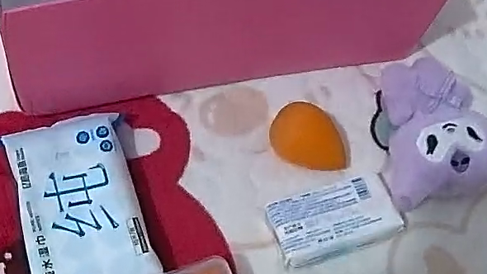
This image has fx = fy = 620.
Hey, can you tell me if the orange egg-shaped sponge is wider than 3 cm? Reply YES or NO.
YES
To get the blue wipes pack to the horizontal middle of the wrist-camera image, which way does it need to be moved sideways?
right
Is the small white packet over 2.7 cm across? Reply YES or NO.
YES
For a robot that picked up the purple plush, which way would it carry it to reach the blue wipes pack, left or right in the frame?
left
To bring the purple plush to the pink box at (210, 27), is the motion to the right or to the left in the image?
left
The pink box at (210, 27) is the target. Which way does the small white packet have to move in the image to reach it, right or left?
left
